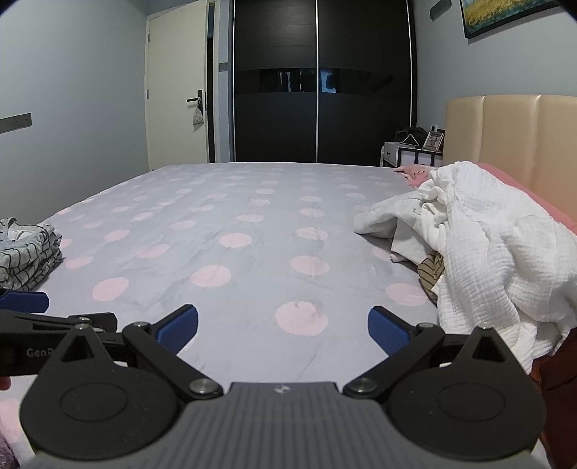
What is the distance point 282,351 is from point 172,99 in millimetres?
2706

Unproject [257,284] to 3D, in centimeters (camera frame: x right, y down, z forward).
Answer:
(-4.6, 6.6, 43.1)

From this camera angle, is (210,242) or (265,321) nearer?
(265,321)

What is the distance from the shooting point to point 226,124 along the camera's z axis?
7.745ft

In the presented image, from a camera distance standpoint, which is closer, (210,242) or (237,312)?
(237,312)

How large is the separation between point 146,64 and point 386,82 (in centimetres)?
243.2

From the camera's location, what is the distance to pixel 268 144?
2439 millimetres

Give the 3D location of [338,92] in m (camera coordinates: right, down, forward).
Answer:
(0.479, -1.384, 2.149)

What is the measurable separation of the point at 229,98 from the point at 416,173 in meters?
1.923

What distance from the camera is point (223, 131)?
7.818 feet

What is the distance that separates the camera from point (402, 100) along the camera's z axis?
208.2cm

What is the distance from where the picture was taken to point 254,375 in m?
0.267

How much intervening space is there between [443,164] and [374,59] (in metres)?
1.273

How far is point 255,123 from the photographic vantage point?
2376 millimetres

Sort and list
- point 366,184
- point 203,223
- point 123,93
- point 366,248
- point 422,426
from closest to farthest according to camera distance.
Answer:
1. point 422,426
2. point 366,248
3. point 203,223
4. point 366,184
5. point 123,93

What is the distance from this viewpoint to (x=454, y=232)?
31.7 centimetres

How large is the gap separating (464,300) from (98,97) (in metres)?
2.636

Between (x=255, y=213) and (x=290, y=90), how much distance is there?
1.990 meters

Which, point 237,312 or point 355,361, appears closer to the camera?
point 355,361

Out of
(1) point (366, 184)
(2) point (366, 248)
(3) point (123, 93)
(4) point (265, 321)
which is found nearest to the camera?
(4) point (265, 321)

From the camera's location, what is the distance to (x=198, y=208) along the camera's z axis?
78.7 cm

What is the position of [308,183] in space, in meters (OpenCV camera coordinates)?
(0.094, -0.244, 1.069)

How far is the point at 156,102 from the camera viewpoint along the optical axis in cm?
224.6
